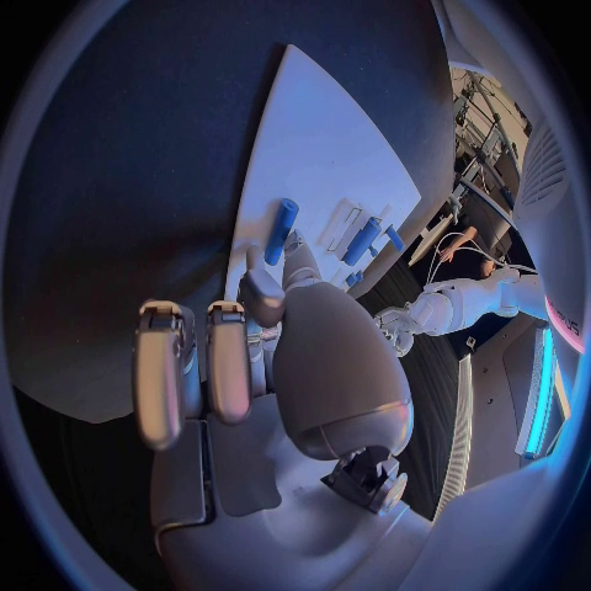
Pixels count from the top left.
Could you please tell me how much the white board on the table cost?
I'm sorry, but the price of the board can't be determined from a photo.

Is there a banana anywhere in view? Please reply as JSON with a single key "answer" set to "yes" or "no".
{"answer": "no"}

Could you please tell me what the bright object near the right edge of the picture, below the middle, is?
A glowing cyan light strip

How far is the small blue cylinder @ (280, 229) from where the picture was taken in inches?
5.0 in

